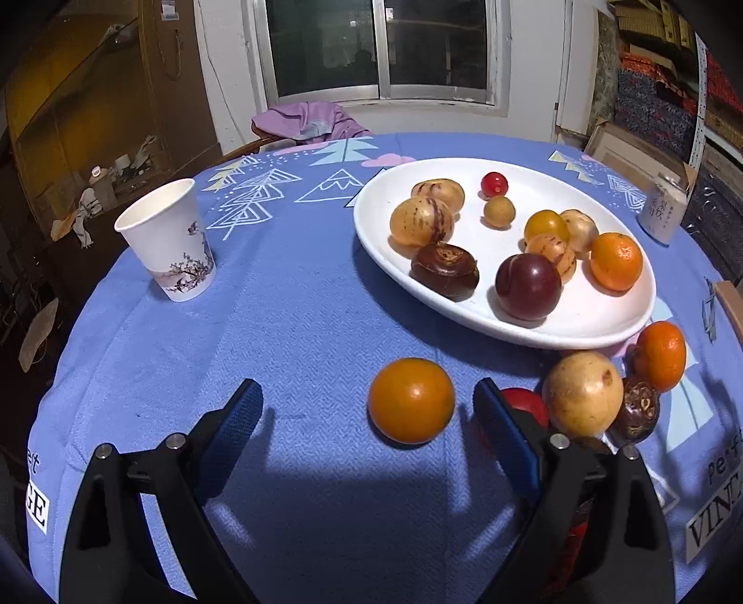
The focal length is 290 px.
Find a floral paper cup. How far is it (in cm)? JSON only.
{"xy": [169, 241], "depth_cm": 16.3}
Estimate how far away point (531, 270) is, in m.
0.132
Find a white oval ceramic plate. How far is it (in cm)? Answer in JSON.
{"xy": [599, 321], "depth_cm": 14.7}
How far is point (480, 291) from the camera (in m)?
0.177
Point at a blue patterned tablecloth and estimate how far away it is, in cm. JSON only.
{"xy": [302, 325], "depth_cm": 17.5}
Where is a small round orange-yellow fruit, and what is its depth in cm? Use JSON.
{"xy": [411, 399], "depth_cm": 10.8}
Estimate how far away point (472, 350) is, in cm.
15.5
